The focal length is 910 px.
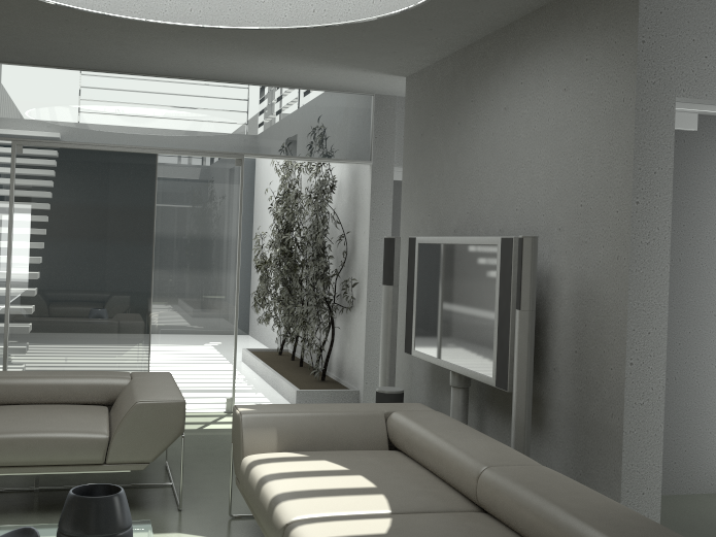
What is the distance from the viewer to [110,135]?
7187mm

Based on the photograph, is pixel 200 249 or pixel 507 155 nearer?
pixel 507 155

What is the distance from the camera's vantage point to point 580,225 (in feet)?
14.4

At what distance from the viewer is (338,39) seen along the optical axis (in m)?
5.77

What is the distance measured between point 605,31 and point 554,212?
93 centimetres

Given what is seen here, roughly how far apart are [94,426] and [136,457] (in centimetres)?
28

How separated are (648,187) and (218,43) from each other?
10.5 feet

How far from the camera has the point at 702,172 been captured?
4254 mm

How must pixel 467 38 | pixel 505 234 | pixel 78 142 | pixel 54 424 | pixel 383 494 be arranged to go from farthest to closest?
1. pixel 78 142
2. pixel 467 38
3. pixel 505 234
4. pixel 54 424
5. pixel 383 494

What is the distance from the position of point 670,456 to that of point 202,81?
4.76 metres

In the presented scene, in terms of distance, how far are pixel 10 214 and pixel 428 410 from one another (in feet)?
12.9

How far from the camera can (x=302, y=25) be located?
214 inches

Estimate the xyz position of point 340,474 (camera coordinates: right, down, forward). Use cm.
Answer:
(-7, 86, 386)

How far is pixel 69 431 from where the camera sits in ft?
15.0

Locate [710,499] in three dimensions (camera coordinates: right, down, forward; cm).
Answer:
(165, 108, 432)

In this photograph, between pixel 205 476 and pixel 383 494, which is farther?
pixel 205 476

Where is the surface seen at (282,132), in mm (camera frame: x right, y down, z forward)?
(-626, -1131, 7562)

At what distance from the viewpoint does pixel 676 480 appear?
427cm

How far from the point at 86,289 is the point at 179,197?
1026 millimetres

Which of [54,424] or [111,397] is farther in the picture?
[111,397]

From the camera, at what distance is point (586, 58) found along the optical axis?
4.36 m

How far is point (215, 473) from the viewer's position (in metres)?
5.50

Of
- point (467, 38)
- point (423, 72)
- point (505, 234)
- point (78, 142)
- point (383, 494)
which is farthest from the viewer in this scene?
point (78, 142)
